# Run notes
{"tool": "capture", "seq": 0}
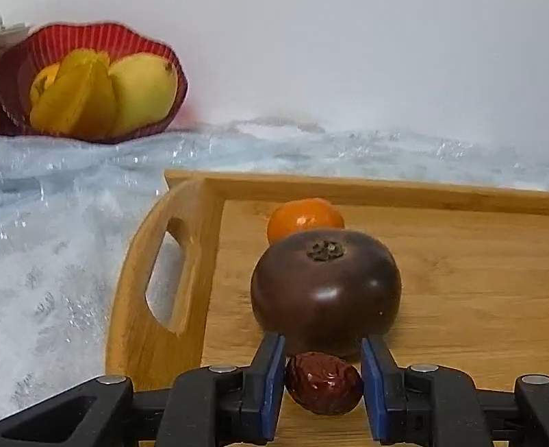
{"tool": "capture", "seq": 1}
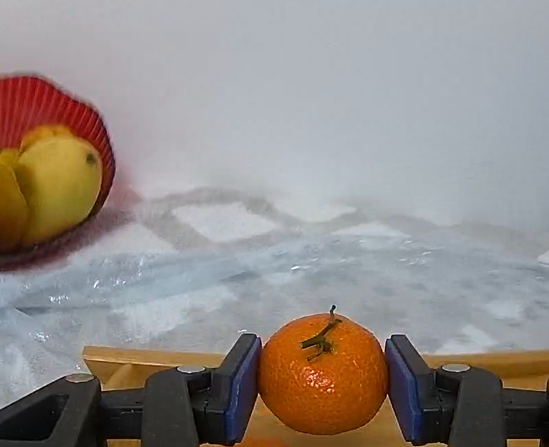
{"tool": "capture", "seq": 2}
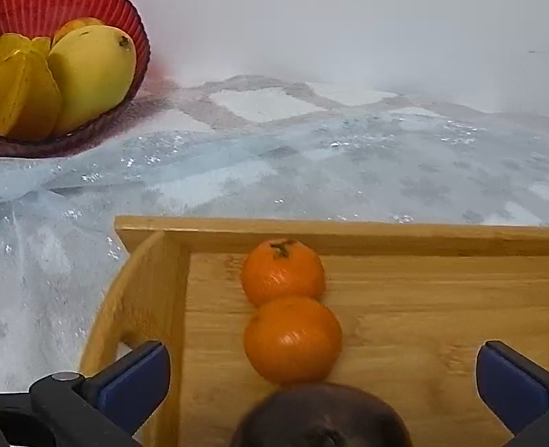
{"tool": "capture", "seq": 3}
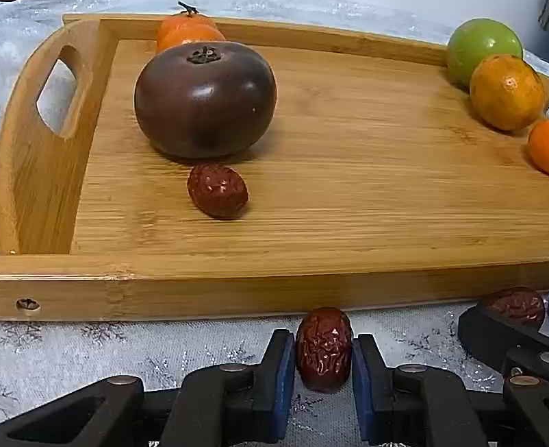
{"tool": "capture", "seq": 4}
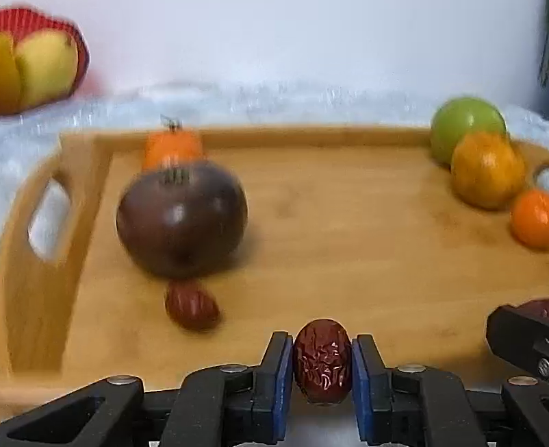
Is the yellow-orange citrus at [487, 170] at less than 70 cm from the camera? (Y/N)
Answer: Y
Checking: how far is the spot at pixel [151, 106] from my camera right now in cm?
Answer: 49.6 cm
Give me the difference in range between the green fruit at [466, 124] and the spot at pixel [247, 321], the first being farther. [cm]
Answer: 12.0 cm
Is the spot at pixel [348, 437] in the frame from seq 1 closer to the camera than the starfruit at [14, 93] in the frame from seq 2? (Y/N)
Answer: Y
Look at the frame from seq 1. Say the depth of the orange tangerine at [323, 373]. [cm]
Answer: 12.8 cm
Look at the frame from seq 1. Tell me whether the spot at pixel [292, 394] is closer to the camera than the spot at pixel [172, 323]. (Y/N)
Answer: Y
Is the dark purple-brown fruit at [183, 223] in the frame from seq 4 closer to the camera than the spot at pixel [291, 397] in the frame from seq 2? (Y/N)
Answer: N
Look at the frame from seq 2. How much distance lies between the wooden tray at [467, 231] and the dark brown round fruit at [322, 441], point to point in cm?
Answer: 18.4 cm
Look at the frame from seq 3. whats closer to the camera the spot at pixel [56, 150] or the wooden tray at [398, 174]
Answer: the spot at pixel [56, 150]
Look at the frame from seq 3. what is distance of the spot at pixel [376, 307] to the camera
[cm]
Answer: 18.3 cm
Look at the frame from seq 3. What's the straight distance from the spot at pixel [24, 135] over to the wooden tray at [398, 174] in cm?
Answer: 17.4 cm
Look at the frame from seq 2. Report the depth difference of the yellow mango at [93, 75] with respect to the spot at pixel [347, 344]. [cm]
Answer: 13.3 cm
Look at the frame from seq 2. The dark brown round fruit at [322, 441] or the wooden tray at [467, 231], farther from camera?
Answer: the wooden tray
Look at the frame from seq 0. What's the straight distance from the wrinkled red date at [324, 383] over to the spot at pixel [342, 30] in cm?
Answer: 58.8 cm
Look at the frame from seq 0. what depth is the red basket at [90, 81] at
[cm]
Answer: 42.8 cm
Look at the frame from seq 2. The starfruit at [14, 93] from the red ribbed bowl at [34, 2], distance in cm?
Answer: 17.1 cm
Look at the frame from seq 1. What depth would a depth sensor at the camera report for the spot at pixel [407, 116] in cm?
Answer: 58.8 cm
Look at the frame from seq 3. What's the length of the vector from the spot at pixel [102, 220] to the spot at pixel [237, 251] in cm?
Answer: 5.5 cm
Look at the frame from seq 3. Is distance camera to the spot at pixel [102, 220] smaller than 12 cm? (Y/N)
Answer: N
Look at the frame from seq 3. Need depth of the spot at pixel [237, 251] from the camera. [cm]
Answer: 19.1 cm
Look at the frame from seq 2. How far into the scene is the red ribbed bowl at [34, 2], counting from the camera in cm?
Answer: 44.1 cm
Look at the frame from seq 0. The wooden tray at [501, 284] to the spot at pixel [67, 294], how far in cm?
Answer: 24.2 cm
